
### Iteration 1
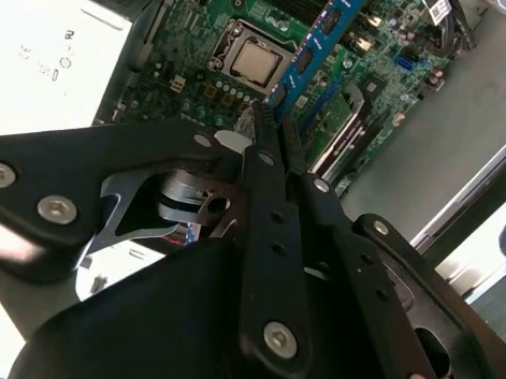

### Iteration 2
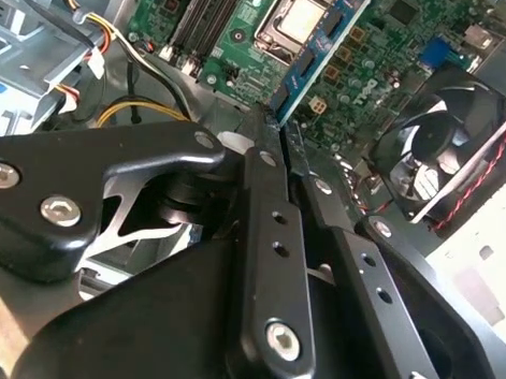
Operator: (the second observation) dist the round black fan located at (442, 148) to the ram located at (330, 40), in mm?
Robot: 158 mm
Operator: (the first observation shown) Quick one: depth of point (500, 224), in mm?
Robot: 519 mm
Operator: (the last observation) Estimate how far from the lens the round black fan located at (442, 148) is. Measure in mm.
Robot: 277 mm
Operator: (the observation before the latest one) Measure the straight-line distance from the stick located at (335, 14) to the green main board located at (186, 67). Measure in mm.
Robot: 254 mm
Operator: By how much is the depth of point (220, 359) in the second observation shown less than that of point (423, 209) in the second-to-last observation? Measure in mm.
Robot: 276 mm
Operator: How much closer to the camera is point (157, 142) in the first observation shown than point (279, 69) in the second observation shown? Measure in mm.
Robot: 251 mm
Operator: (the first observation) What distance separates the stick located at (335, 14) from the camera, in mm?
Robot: 152 mm
